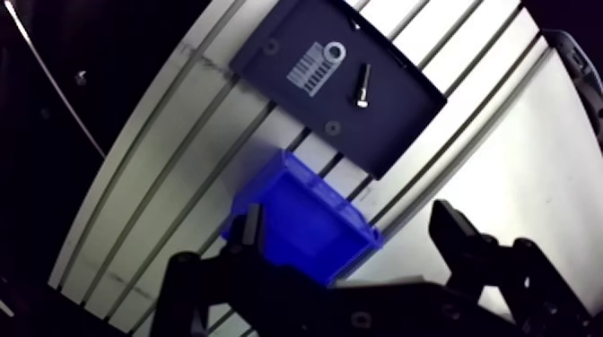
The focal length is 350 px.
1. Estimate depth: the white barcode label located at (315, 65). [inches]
13.9 inches
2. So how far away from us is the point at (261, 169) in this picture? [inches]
15.9 inches
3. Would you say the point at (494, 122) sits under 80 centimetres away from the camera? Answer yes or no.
yes
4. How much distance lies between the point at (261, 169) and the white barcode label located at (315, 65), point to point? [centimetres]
13.5 centimetres
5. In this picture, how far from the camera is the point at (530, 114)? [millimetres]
380 millimetres
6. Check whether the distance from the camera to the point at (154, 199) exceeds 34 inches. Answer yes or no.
no
